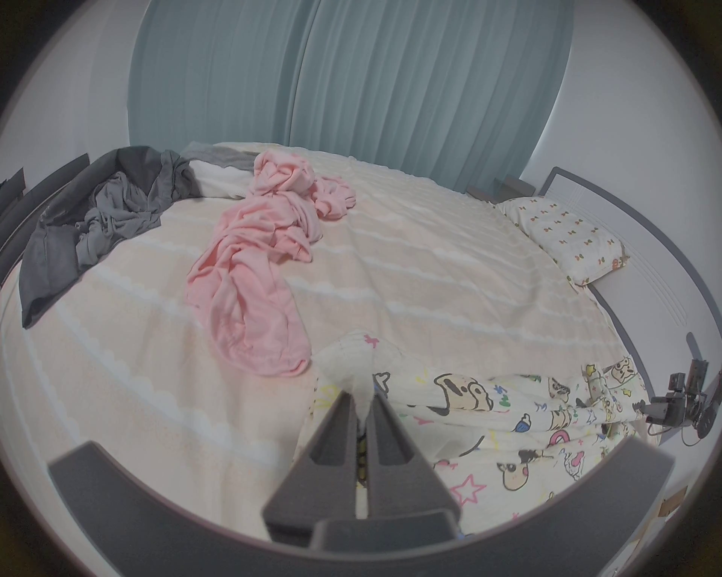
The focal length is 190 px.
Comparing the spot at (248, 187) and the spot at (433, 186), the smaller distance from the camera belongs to the spot at (248, 187).
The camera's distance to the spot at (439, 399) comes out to 120 mm.
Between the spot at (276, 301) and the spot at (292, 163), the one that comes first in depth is the spot at (276, 301).
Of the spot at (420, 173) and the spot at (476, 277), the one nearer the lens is the spot at (476, 277).
